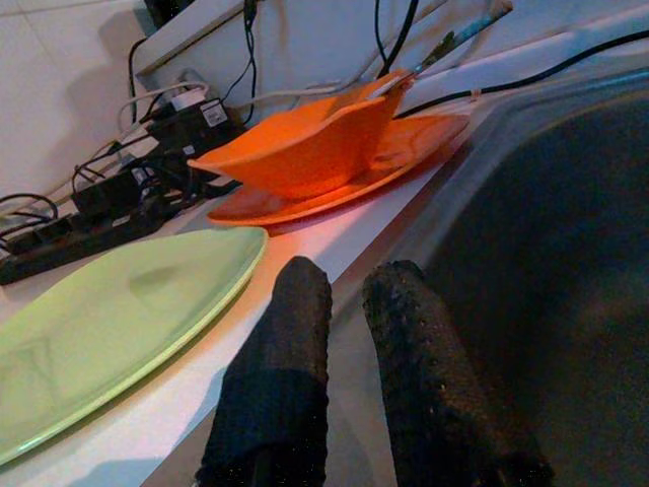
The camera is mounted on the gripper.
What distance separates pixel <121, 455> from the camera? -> 15.1 centimetres from the camera.
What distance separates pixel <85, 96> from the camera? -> 69.9 centimetres from the camera.
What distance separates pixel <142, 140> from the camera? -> 63.1 centimetres from the camera.
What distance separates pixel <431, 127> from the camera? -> 34.2 centimetres from the camera.
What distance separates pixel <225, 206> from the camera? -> 39.1 centimetres from the camera.
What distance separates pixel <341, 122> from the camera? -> 26.6 centimetres from the camera.
